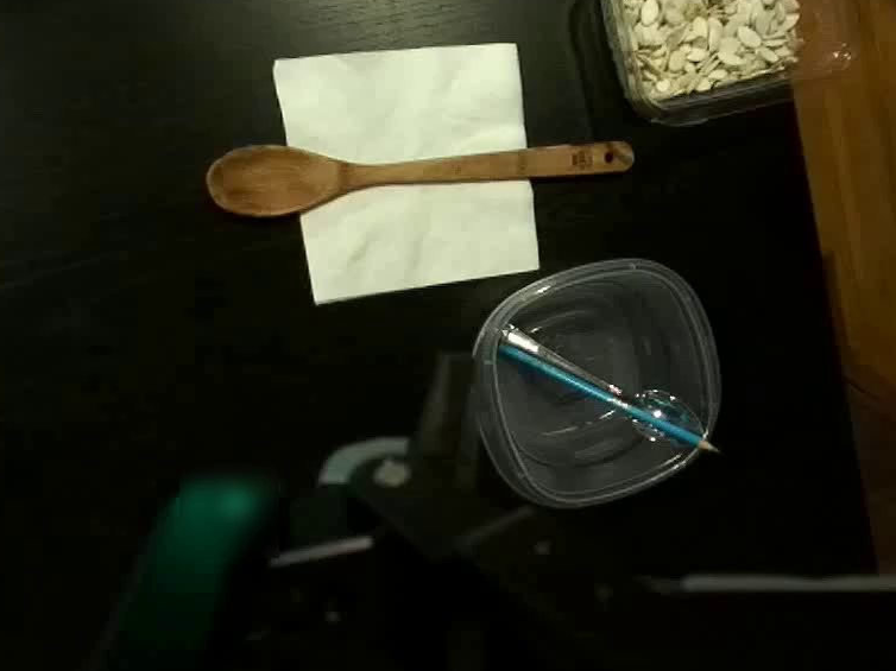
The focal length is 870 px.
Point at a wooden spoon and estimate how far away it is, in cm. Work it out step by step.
Position in the image: (442, 169)
Endpoints: (206, 182), (563, 177)
Size in the image = √((563 - 206)² + (182 - 177)²) = 357 px
Physical size ≈ 24.7 cm
Depth = focal length · physical size / size in the image = 870 · 24.7 / 357 = 60.2 cm
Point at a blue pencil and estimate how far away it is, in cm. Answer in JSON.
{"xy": [594, 391], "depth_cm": 62.9}
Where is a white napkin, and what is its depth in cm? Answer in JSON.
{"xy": [424, 245], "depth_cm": 61.8}
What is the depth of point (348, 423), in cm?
61.1
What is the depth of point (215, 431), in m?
0.585
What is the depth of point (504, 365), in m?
0.629
